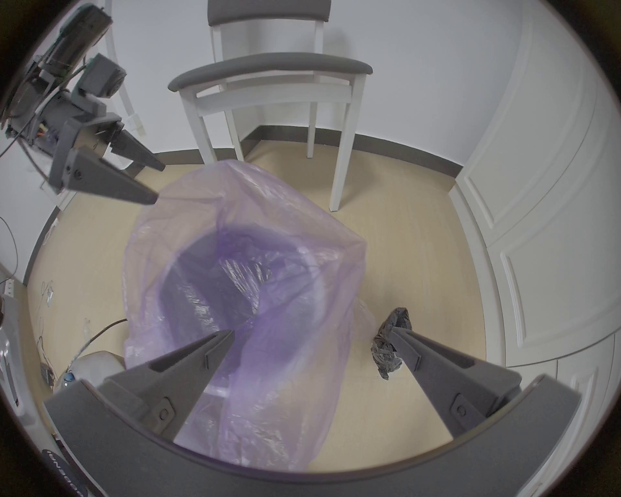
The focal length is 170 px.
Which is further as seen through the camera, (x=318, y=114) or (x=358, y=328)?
(x=318, y=114)

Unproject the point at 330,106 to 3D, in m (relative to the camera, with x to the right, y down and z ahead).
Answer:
(0.097, -0.686, 0.658)

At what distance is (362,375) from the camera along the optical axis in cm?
32.8

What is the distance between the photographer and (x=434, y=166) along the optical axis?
76.9 centimetres

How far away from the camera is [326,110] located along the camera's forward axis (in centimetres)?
67.5

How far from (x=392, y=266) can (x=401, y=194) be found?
366 millimetres

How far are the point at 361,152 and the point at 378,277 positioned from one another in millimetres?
704

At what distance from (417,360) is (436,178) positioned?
1045 mm

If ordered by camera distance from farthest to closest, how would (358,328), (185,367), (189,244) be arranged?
(358,328)
(189,244)
(185,367)

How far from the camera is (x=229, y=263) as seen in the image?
26.3cm

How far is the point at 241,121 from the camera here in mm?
616

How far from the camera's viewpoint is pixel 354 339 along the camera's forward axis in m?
0.374

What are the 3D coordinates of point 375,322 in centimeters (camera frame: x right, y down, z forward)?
(16.6, 19.0, 39.3)

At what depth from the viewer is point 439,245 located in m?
0.522

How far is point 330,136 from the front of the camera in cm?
78.5

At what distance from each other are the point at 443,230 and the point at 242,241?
0.711m

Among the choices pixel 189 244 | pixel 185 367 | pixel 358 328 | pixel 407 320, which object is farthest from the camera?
pixel 358 328

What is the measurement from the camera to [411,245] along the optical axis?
519mm

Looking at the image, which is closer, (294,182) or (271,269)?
(271,269)

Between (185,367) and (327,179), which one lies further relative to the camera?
(327,179)

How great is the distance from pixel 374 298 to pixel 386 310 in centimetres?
4.6

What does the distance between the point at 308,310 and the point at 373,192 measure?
24.02 inches

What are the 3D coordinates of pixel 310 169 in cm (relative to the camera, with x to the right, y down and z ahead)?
(0.2, -35.5, 70.6)
